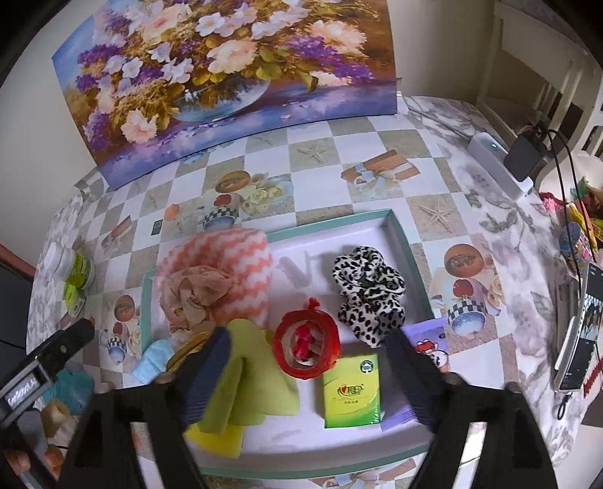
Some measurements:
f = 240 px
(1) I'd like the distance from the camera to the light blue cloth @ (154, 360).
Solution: Approx. 17.6 cm
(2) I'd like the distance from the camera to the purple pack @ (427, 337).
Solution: Approx. 14.8 cm
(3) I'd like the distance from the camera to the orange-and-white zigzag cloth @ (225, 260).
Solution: Approx. 21.5 cm
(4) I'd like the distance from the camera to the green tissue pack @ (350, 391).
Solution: Approx. 15.9 cm
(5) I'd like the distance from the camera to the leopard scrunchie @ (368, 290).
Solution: Approx. 19.3 cm
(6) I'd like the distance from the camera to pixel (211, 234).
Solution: Approx. 22.8 cm
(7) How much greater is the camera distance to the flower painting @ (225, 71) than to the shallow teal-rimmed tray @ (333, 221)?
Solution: Approx. 4.4 cm
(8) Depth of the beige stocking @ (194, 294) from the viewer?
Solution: Approx. 18.2 cm
